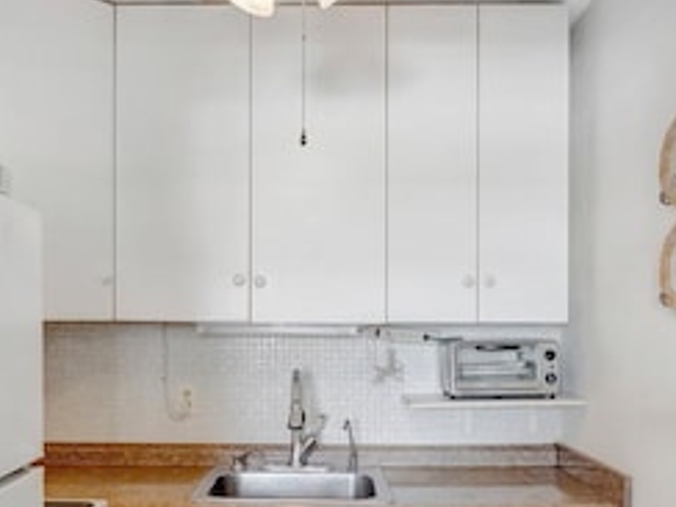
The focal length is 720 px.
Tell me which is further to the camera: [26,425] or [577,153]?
[577,153]

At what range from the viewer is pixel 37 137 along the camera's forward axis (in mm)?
2279

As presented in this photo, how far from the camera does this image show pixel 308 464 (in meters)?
2.41

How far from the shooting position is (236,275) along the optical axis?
2.29m

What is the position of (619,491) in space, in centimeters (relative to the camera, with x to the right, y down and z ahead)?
(79, 68, 197)

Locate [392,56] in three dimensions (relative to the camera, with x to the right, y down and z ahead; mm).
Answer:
(166, -600, 2387)

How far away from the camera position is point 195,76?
237cm

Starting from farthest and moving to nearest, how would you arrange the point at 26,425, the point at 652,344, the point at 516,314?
the point at 516,314 → the point at 652,344 → the point at 26,425

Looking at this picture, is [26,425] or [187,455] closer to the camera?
[26,425]

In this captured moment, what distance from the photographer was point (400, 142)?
2359 millimetres

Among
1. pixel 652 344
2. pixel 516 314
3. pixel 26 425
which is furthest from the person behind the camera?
pixel 516 314

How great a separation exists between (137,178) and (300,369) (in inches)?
33.5

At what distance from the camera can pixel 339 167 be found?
2346 mm

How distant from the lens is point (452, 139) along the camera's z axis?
237 cm

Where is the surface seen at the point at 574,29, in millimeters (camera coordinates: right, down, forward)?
(785, -725, 2547)

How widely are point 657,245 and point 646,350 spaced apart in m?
0.28

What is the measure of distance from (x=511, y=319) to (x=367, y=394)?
590 millimetres

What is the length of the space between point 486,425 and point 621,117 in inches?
43.9

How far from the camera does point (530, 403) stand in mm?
2270

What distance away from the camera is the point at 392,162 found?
235 centimetres

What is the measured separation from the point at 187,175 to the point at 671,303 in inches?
57.2

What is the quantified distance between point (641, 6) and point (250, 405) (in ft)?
5.61
